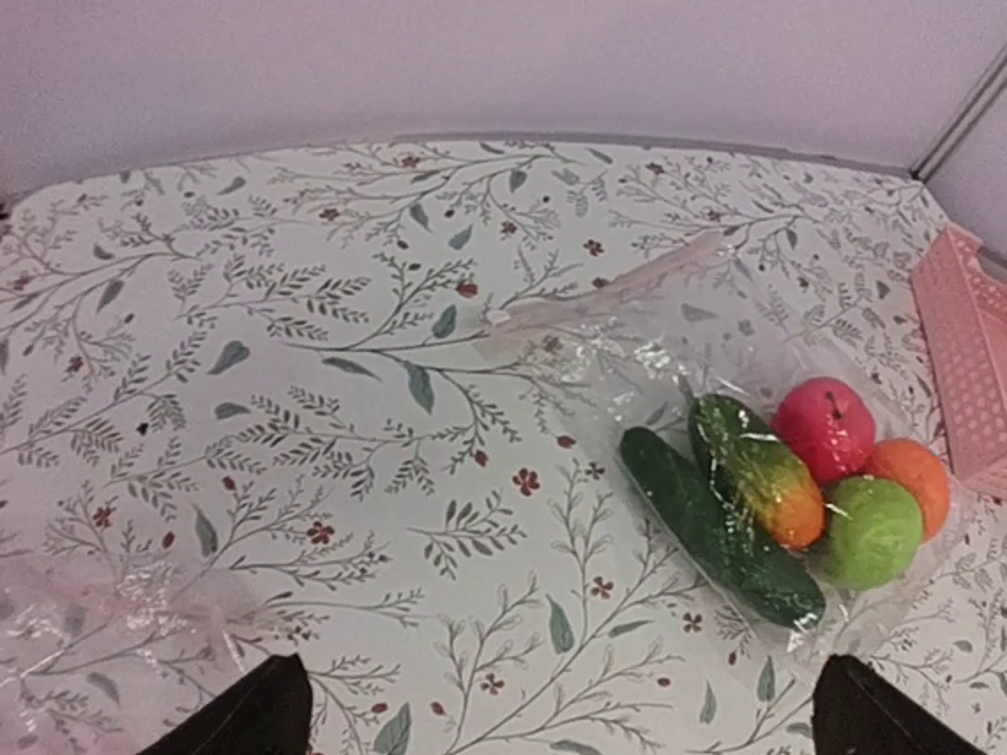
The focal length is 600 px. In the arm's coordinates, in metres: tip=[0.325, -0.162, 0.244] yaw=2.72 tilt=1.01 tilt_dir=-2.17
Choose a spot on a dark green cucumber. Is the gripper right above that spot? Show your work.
Dark green cucumber: pixel (735, 554)
Going straight down, the gripper lands at: (442, 707)
Error right in the image ≈ 0.155 m
Error up in the image ≈ 0.085 m
Image right, in the arm's axes = (cos(yaw), sin(yaw)) = (cos(2.72), sin(2.72)) = (-0.912, 0.409)
Image up, in the arm's axes = (-sin(yaw), cos(yaw)) = (-0.409, -0.912)
Move = error right × image right + error up × image up = 0.155 × (-0.912, 0.409) + 0.085 × (-0.409, -0.912) = (-0.176, -0.014) m
Goal = tip + move = (0.325, -0.162) + (-0.176, -0.014) = (0.149, -0.176) m
Distance to move = √((-0.176)² + (-0.014)²) = 0.177 m
Lined up (within 0.02 m)? 0.177 ≥ 0.02, so no
